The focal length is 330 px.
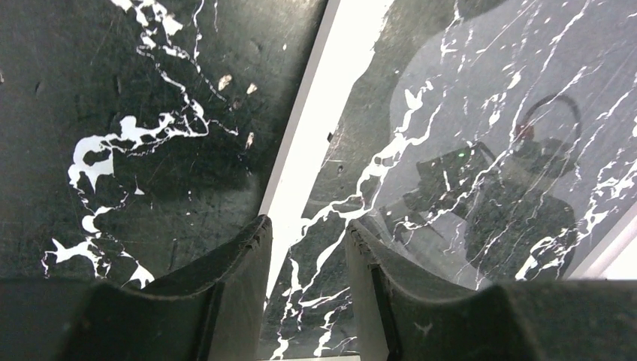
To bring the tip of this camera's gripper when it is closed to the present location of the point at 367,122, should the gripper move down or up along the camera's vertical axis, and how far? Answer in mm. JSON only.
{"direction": "up", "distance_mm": 49}

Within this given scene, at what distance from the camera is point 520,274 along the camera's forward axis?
0.929 ft

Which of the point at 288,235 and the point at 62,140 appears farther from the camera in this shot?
the point at 288,235

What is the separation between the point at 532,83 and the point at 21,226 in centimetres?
26.7

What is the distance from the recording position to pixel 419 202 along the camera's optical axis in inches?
8.02

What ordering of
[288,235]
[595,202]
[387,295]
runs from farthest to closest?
[595,202] > [288,235] > [387,295]

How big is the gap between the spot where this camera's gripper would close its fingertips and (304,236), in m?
0.044

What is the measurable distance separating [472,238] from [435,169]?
0.263 ft

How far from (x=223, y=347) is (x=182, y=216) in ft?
0.348

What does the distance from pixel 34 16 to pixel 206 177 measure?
84 mm

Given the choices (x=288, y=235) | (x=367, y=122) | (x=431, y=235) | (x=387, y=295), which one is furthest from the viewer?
(x=431, y=235)

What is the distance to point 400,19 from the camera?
143 mm

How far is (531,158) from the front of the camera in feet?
0.695

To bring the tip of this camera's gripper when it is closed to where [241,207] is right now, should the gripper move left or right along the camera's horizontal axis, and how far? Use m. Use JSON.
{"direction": "left", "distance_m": 0.035}

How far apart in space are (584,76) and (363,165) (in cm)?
14.3

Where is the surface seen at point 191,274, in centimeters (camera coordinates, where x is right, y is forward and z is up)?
(-3.0, 8.0, -2.2)

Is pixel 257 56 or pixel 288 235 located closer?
pixel 257 56

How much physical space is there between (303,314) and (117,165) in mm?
154

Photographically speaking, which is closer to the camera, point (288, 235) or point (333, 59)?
point (333, 59)

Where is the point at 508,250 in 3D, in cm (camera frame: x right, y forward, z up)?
(15.8, 25.8, -5.3)

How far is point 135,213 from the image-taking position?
155 millimetres

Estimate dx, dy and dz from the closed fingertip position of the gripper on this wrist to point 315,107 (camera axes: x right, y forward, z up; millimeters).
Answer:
(3, 1, 53)

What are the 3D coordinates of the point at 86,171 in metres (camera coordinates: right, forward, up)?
(-0.098, 0.139, 0.005)

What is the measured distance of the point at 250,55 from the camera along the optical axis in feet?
0.439

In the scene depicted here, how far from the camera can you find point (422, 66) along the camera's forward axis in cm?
15.7

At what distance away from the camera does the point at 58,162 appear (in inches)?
5.28

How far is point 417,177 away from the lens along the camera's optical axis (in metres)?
0.192
